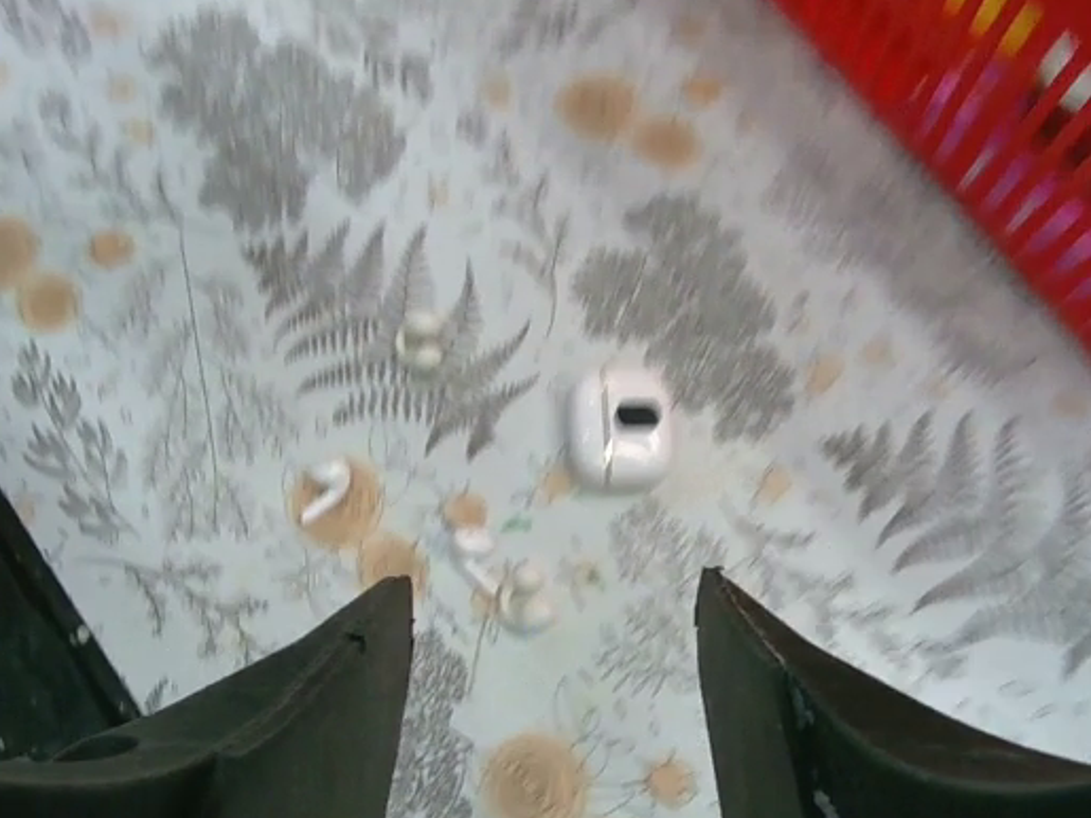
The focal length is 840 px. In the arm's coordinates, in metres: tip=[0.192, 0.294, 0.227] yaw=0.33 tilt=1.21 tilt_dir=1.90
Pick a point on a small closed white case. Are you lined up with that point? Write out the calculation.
Small closed white case: at (617, 424)
Spot straight below the gripper: (565, 703)
Gap right in the picture ~ 0.022 m
Gap up in the picture ~ 0.110 m
Picture right, in the arm's axes = (cos(yaw), sin(yaw)) = (cos(0.33), sin(0.33)) = (0.946, 0.324)
Picture up, in the arm's axes = (-sin(yaw), cos(yaw)) = (-0.324, 0.946)
Move = gap right * picture right + gap up * picture up = 0.022 * (0.946, 0.324) + 0.110 * (-0.324, 0.946) = (-0.015, 0.111) m
Goal = tip + move = (0.192, 0.294) + (-0.015, 0.111) = (0.177, 0.405) m
Length of the move = sqrt((-0.015)**2 + 0.111**2) = 0.112 m
Lined up (within 0.02 m)? 0.112 >= 0.02, so no
